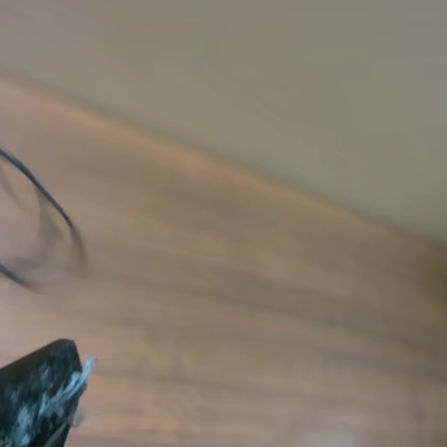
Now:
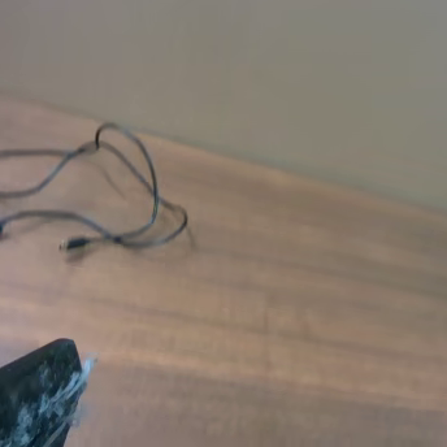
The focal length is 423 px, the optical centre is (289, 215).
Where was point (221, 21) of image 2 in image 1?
[147, 0]
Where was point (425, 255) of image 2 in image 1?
[318, 269]
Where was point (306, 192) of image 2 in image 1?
[220, 187]
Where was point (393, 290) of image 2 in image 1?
[273, 315]
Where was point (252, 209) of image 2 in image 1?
[157, 216]
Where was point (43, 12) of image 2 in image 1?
out of view
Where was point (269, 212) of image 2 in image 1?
[175, 218]
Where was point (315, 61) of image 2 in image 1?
[249, 61]
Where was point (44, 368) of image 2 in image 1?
on the gripper
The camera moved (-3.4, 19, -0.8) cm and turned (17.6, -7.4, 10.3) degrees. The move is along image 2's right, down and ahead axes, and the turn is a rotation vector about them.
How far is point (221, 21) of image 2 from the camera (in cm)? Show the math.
Same point in image 1: (147, 0)
Lens distortion: small
Corrected for the turn = (147, 0) rotated by (-17.6, 7.4, -10.3) degrees = (195, 169)
Shift in y = 169 − 21 = 148 px
Pixels from centre = 169 − 215 = -46 px
Depth = (focal length × move down − pixels from centre × move ahead) ÷ shift = (423 × 19 − (-46) × (-0.8)) ÷ 148 = (8037 − 36.8) ÷ 148 = 8000.2 ÷ 148 = 54.1 cm
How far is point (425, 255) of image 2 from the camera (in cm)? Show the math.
Same point in image 1: (318, 269)
Lens distortion: small
Corrected for the turn = (318, 269) rotated by (-17.6, 7.4, -10.3) degrees = (402, 401)
Shift in y = 401 − 255 = 146 px
Pixels from centre = 401 − 215 = 186 px
Depth = (focal length × move down − pixels from centre × move ahead) ÷ shift = (423 × 19 − 186 × (-0.8)) ÷ 146 = (8037 − (-148.8)) ÷ 146 = 8185.8 ÷ 146 = 56.1 cm
